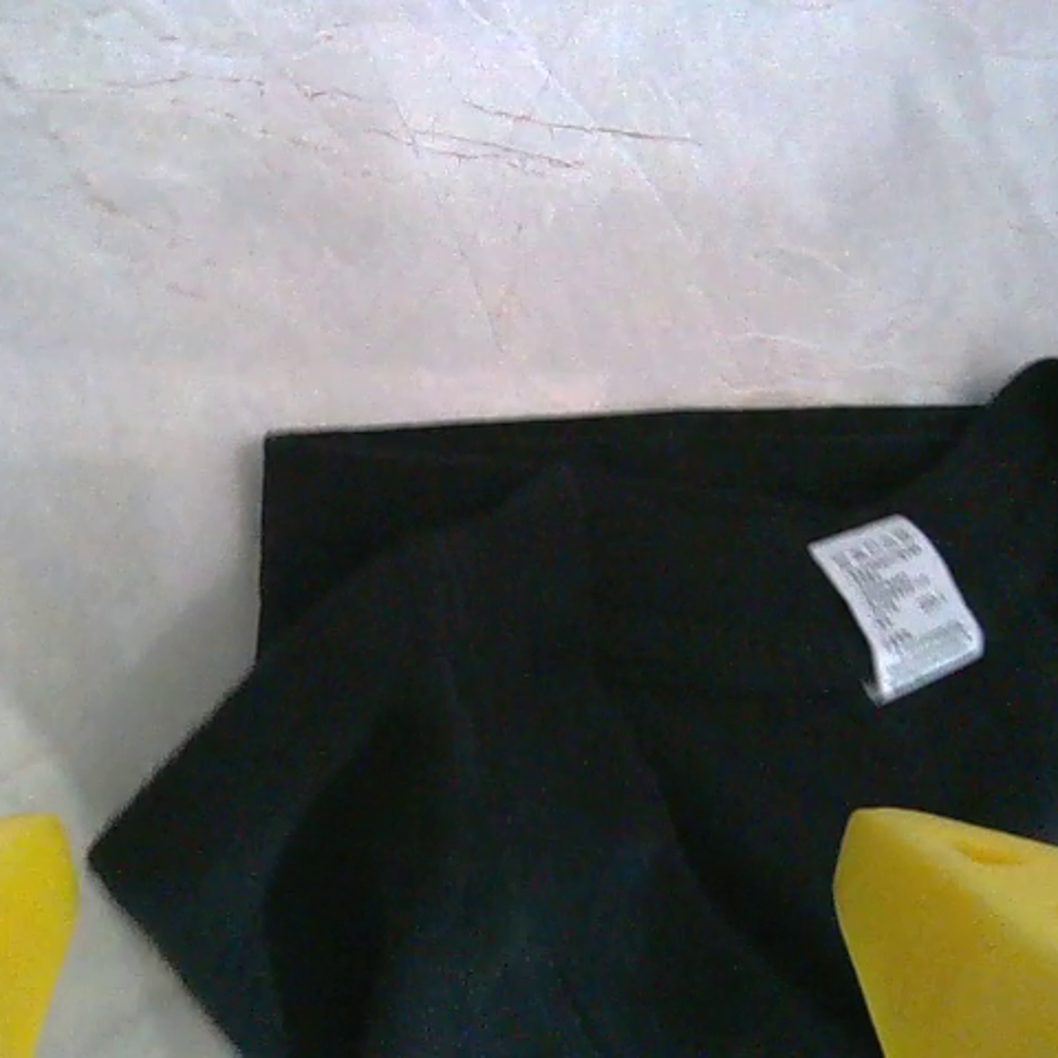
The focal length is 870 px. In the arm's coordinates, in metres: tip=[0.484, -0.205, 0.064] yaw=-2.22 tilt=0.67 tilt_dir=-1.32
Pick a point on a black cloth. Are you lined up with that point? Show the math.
Black cloth: pixel (527, 783)
Where the gripper would land if lowered vertically: (409, 831)
Gap right in the picture ≈ 0.016 m
Gap up in the picture ≈ 0.004 m
Picture right, in the arm's axes = (cos(yaw), sin(yaw)) = (cos(-2.22), sin(-2.22)) = (-0.605, -0.797)
Picture up, in the arm's axes = (-sin(yaw), cos(yaw)) = (0.797, -0.605)
Move = gap right * picture right + gap up * picture up = 0.016 * (-0.605, -0.797) + 0.004 * (0.797, -0.605) = (-0.006, -0.015) m
Goal = tip + move = (0.484, -0.205) + (-0.006, -0.015) = (0.478, -0.220) m
Distance to move = sqrt((-0.006)^2 + (-0.015)^2) = 0.016 m
Lined up (within 0.02 m)? 0.016 < 0.02, so yes
